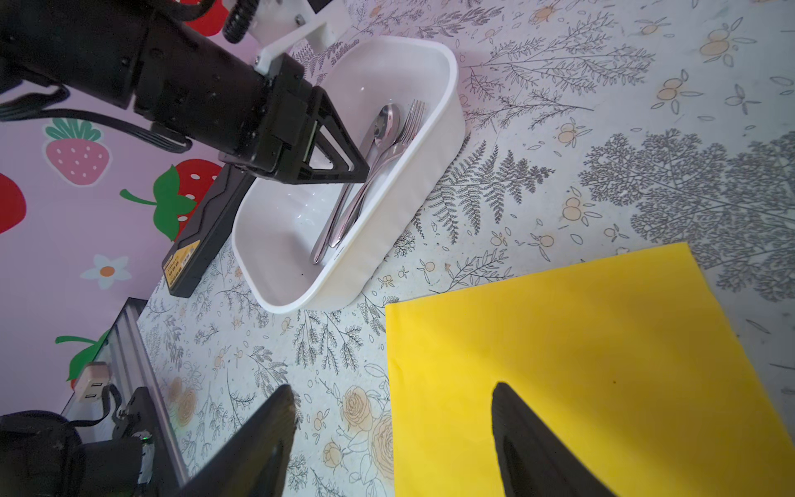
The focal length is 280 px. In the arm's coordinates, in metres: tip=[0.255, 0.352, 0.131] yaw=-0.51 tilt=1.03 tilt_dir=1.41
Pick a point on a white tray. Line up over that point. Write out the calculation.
White tray: at (396, 69)
Where the gripper would land: (477, 396)
Error right in the picture ~ -0.029 m
Error up in the picture ~ 0.277 m
Picture right, in the arm's axes = (cos(yaw), sin(yaw)) = (cos(-0.51), sin(-0.51)) = (0.873, -0.488)
Picture up, in the arm's axes = (-sin(yaw), cos(yaw)) = (0.488, 0.873)
Move = error right * picture right + error up * picture up = -0.029 * (0.873, -0.488) + 0.277 * (0.488, 0.873) = (0.110, 0.256) m
Goal = tip + move = (0.255, 0.352) + (0.110, 0.256) = (0.365, 0.608) m
Length of the move = sqrt(0.110**2 + 0.256**2) = 0.279 m
Already lined up (within 0.02 m)? 0.279 >= 0.02, so no
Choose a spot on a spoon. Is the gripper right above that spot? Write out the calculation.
Spoon: at (387, 131)
Where the gripper would land: (477, 396)
Error right in the picture ~ -0.059 m
Error up in the picture ~ 0.242 m
Picture right, in the arm's axes = (cos(yaw), sin(yaw)) = (cos(-0.51), sin(-0.51)) = (0.873, -0.488)
Picture up, in the arm's axes = (-sin(yaw), cos(yaw)) = (0.488, 0.873)
Move = error right * picture right + error up * picture up = -0.059 * (0.873, -0.488) + 0.242 * (0.488, 0.873) = (0.067, 0.240) m
Goal = tip + move = (0.255, 0.352) + (0.067, 0.240) = (0.322, 0.592) m
Length of the move = sqrt(0.067**2 + 0.240**2) = 0.249 m
Lined up (within 0.02 m)? 0.249 >= 0.02, so no
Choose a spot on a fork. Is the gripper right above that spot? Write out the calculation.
Fork: at (415, 112)
Where the gripper would land: (477, 396)
Error right in the picture ~ -0.026 m
Error up in the picture ~ 0.256 m
Picture right, in the arm's axes = (cos(yaw), sin(yaw)) = (cos(-0.51), sin(-0.51)) = (0.873, -0.488)
Picture up, in the arm's axes = (-sin(yaw), cos(yaw)) = (0.488, 0.873)
Move = error right * picture right + error up * picture up = -0.026 * (0.873, -0.488) + 0.256 * (0.488, 0.873) = (0.102, 0.236) m
Goal = tip + move = (0.255, 0.352) + (0.102, 0.236) = (0.357, 0.588) m
Length of the move = sqrt(0.102**2 + 0.236**2) = 0.257 m
Lined up (within 0.02 m)? 0.257 >= 0.02, so no
